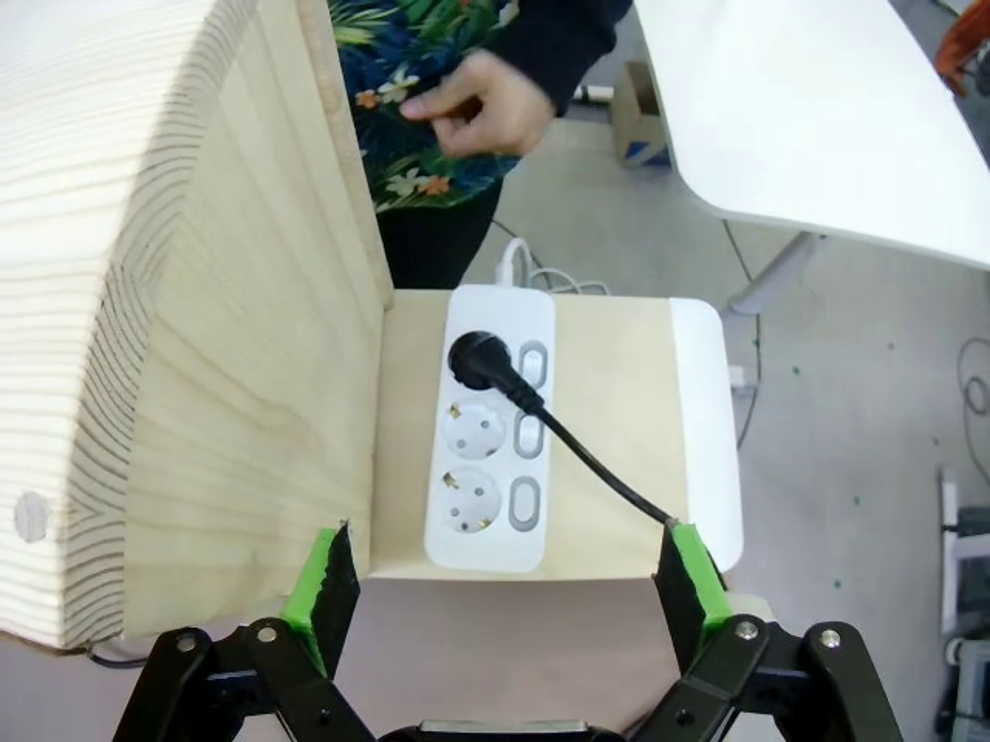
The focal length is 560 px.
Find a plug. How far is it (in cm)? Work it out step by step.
Location: (480, 359)
Opposite edges: (451, 346), (532, 386)
Size in pixels = √((532 - 451)² + (386 - 346)²) = 90 px
Physical size ≈ 5.4 cm
Distance = focal length × physical size / size in pixels = 560 × 5.4 / 90 = 33.6 cm
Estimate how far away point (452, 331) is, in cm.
35.4
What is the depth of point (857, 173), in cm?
55.8
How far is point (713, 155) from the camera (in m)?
0.55
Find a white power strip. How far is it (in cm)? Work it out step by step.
Location: (489, 472)
Opposite edges: (482, 569), (507, 286)
Size in pixels = √((507 - 482)² + (569 - 286)²) = 284 px
Physical size ≈ 17.9 cm
Distance = focal length × physical size / size in pixels = 560 × 17.9 / 284 = 35.3 cm
